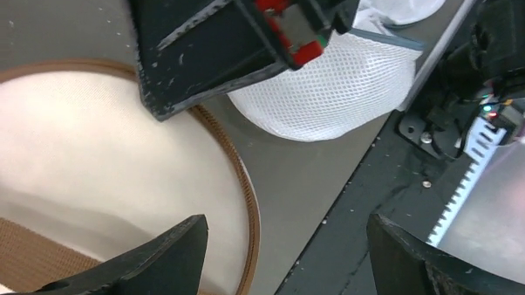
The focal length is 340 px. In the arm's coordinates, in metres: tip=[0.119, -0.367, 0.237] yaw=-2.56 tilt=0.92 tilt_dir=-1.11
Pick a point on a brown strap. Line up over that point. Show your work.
Brown strap: pixel (33, 261)
Going straight down, the gripper lands at: (257, 205)
Offset right in the image ≈ -0.118 m
Offset up in the image ≈ -0.018 m
Image right, in the arm's axes = (cos(yaw), sin(yaw)) = (cos(-2.56), sin(-2.56)) = (-0.836, -0.549)
Image up, in the arm's axes = (-sin(yaw), cos(yaw)) = (0.549, -0.836)
Move = offset right * image right + offset up * image up = -0.118 * (-0.836, -0.549) + (-0.018) * (0.549, -0.836) = (0.089, 0.080) m
Target = tip + move = (0.119, -0.367) + (0.089, 0.080) = (0.208, -0.287) m
Distance to move = sqrt(0.089^2 + 0.080^2) = 0.120 m
Lined up before the move (within 0.02 m)? 0.120 >= 0.02, so no
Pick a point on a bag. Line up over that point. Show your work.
Bag: pixel (99, 178)
Going straight down, the gripper lands at: (257, 205)
Offset right in the image ≈ -0.087 m
Offset up in the image ≈ 0.021 m
Image right, in the arm's axes = (cos(yaw), sin(yaw)) = (cos(-2.56), sin(-2.56)) = (-0.836, -0.549)
Image up, in the arm's axes = (-sin(yaw), cos(yaw)) = (0.549, -0.836)
Move = offset right * image right + offset up * image up = -0.087 * (-0.836, -0.549) + 0.021 * (0.549, -0.836) = (0.084, 0.030) m
Target = tip + move = (0.119, -0.367) + (0.084, 0.030) = (0.203, -0.337) m
Distance to move = sqrt(0.084^2 + 0.030^2) = 0.089 m
Lined up before the move (within 0.02 m)? 0.089 >= 0.02, so no
